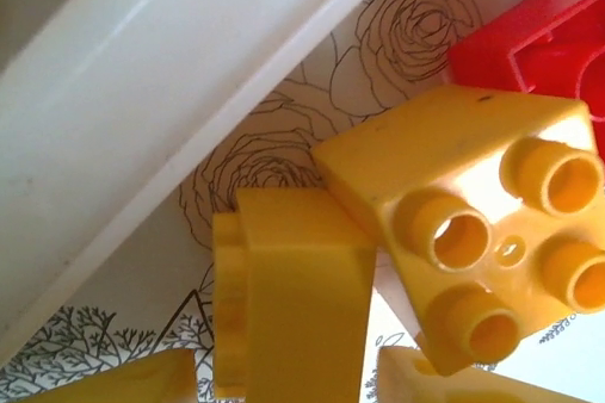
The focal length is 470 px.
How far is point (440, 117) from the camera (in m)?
0.08
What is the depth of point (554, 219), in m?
0.06
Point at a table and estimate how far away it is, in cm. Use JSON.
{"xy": [394, 43], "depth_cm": 9.2}
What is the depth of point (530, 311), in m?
0.07
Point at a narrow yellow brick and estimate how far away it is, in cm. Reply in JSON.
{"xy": [292, 292], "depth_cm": 6.8}
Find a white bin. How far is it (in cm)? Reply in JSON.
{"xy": [133, 138], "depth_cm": 5.3}
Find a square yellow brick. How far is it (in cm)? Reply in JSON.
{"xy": [477, 221], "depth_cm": 5.9}
